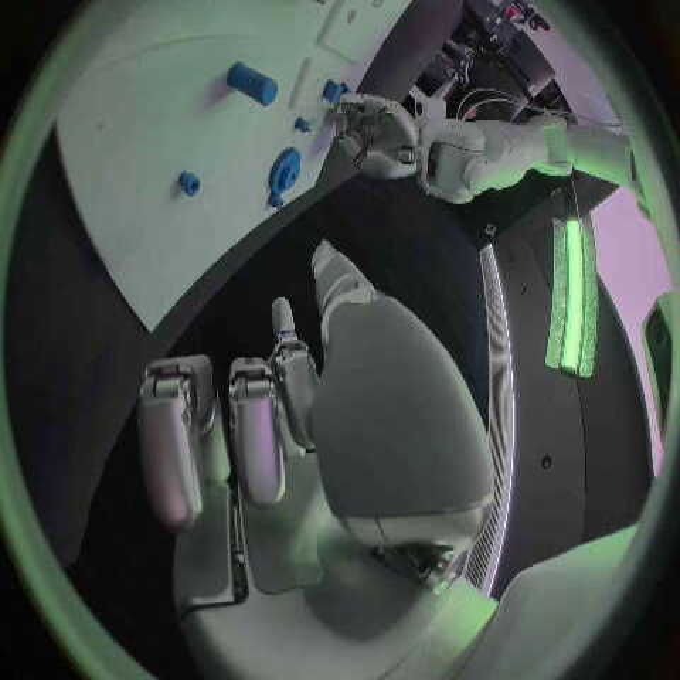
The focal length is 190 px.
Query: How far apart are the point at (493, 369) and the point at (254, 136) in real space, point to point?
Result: 190.0 cm.
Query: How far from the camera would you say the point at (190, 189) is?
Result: 9.9 cm.
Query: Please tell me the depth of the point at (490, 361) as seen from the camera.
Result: 135.8 cm.
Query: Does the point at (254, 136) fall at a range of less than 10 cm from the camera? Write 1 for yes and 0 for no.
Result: 0
